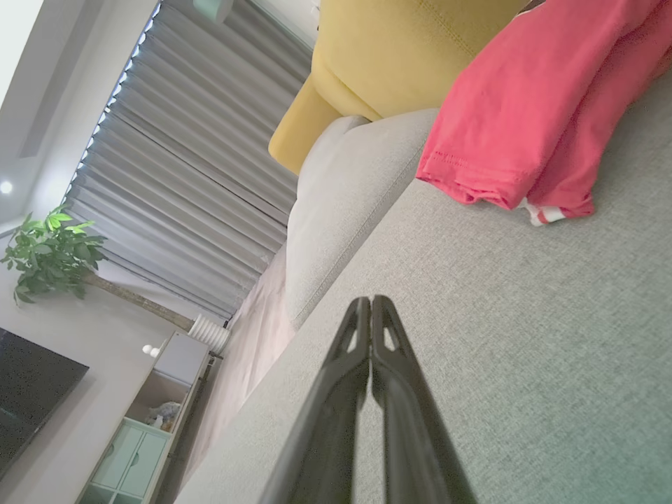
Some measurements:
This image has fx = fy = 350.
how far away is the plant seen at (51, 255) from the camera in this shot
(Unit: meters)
2.99 meters
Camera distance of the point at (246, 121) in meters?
3.58 meters
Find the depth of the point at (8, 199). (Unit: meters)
3.42 meters
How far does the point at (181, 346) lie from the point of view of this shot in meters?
3.01 meters
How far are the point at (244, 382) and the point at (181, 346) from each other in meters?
1.17 meters
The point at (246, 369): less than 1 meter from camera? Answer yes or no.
No
